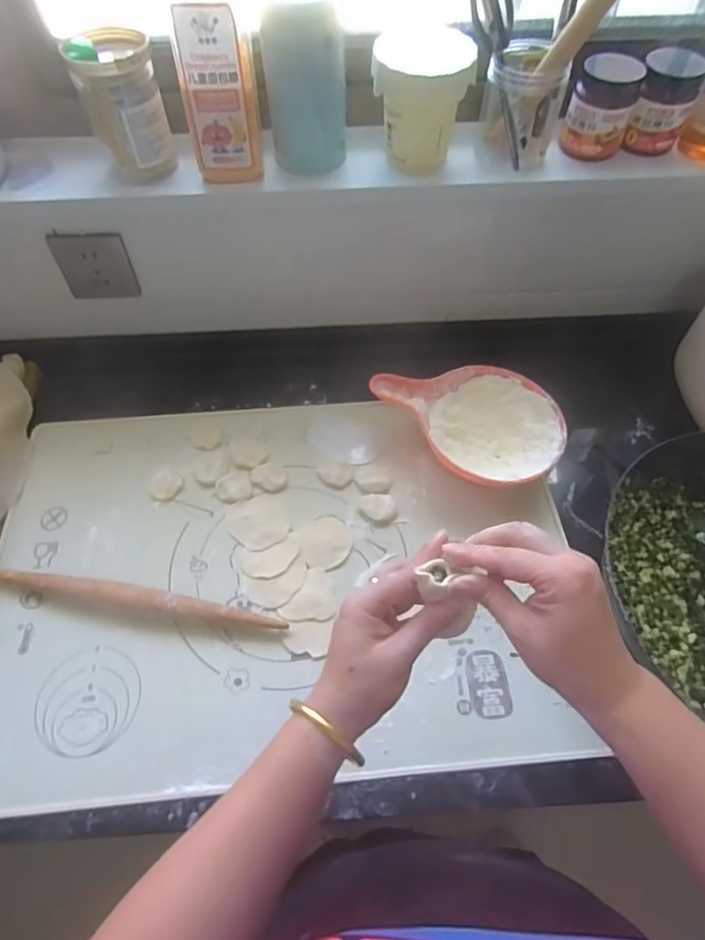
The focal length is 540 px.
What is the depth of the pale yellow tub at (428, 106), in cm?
59.6
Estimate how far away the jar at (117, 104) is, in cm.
57.8
